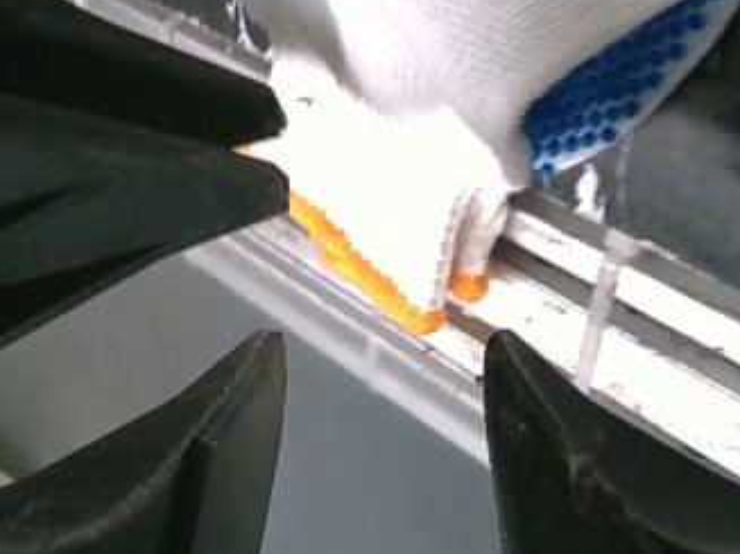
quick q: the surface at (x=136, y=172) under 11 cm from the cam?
No.
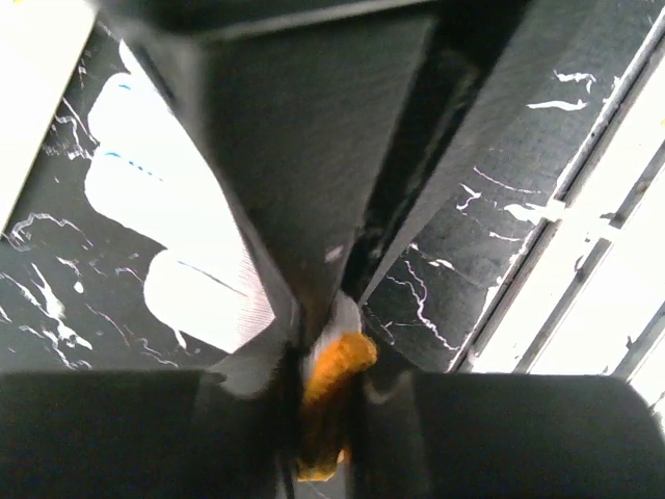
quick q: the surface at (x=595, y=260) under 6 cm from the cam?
No.
